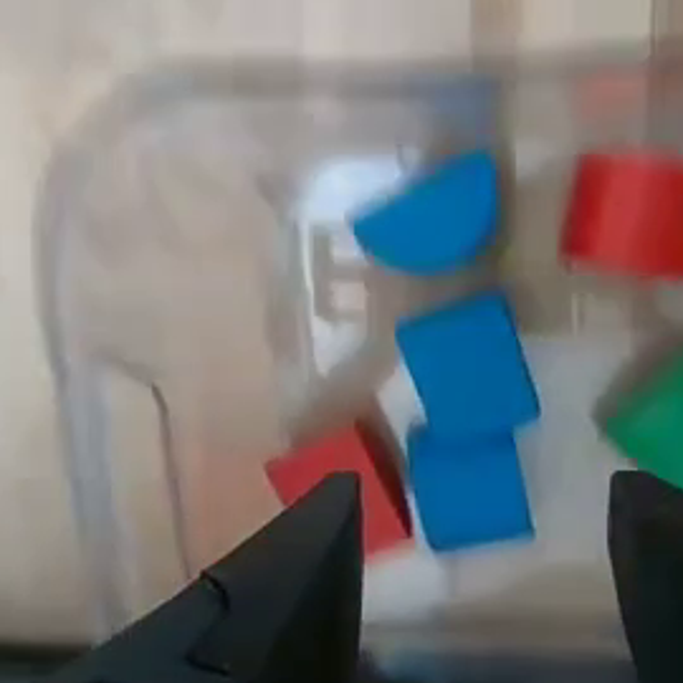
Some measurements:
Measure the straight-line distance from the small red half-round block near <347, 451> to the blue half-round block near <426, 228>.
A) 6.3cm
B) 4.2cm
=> A
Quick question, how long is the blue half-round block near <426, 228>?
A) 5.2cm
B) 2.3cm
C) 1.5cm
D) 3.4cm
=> D
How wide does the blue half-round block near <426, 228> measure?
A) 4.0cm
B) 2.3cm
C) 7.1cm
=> B
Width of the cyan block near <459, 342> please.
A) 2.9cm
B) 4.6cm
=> A
